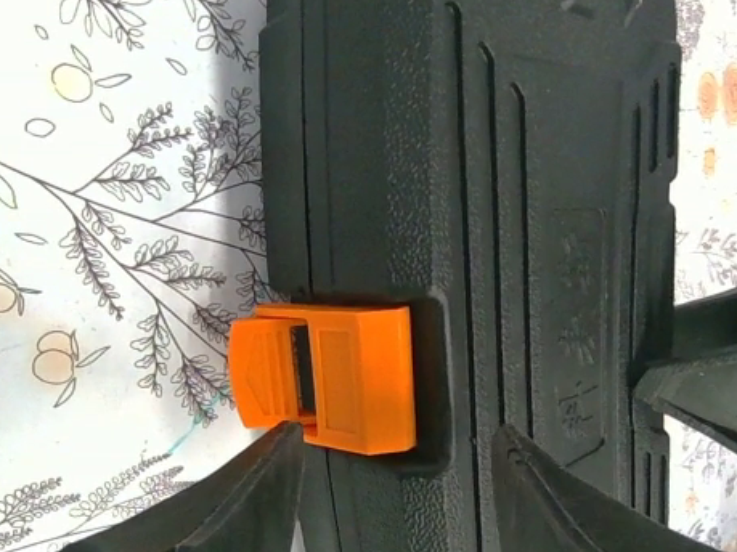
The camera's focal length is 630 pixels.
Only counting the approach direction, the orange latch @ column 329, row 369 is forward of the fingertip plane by 1.7 cm.
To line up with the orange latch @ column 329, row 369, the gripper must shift left.
